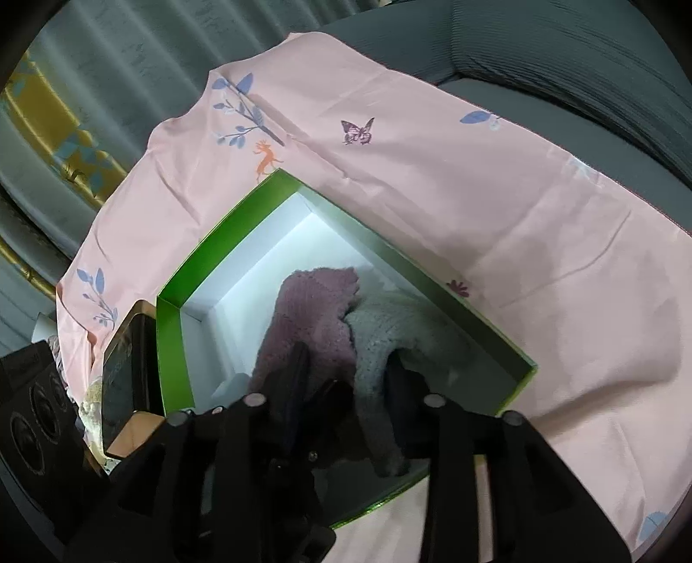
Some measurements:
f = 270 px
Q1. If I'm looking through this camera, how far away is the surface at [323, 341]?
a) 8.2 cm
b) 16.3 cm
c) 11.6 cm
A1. c

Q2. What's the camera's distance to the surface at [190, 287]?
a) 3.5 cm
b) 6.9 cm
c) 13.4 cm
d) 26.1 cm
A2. d

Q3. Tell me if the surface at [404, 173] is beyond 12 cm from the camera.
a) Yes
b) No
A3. a

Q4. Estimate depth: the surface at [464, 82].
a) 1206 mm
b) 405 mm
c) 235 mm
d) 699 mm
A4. b

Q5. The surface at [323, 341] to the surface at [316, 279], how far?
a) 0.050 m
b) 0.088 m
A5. a

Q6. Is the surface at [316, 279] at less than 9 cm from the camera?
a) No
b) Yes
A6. a

